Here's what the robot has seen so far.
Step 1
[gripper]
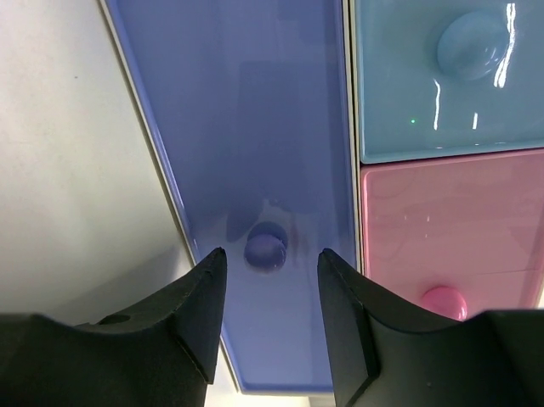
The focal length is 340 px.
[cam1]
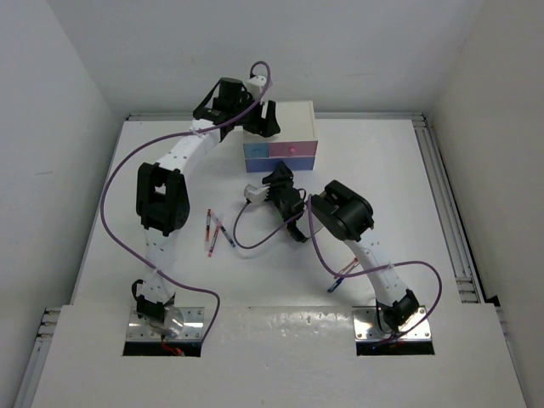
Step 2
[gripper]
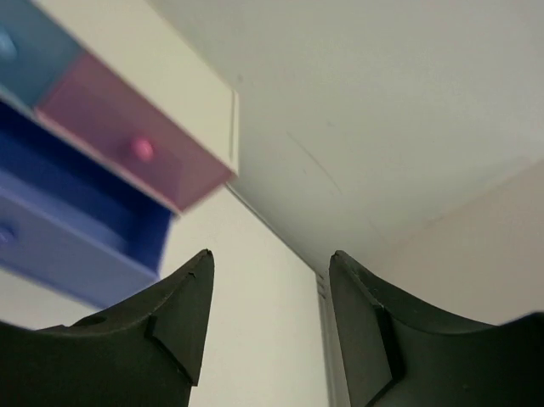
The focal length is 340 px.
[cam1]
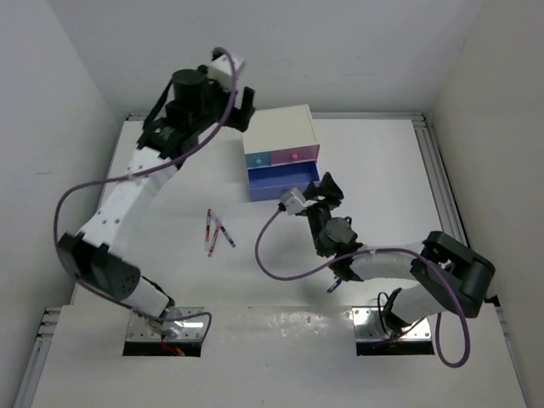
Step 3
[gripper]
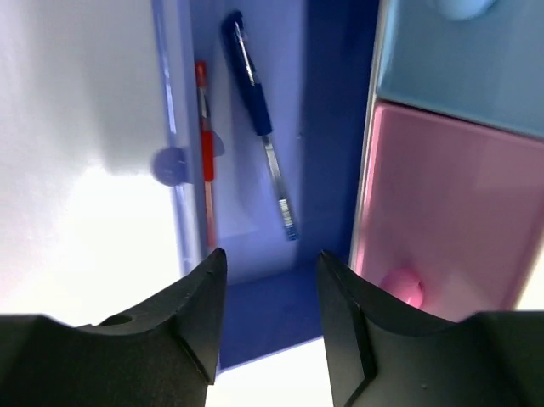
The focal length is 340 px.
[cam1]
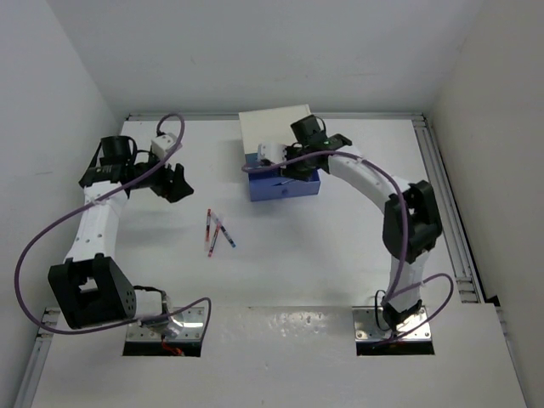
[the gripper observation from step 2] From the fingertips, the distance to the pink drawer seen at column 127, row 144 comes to 0.203 meters.
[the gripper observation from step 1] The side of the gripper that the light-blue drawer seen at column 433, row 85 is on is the right.
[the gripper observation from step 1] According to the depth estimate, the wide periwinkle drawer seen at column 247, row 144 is 0.132 meters from the camera.
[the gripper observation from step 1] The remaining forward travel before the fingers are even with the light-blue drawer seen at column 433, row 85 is 0.024 meters.
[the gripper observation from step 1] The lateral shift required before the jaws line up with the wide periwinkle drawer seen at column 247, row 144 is 0.009 meters to the left.
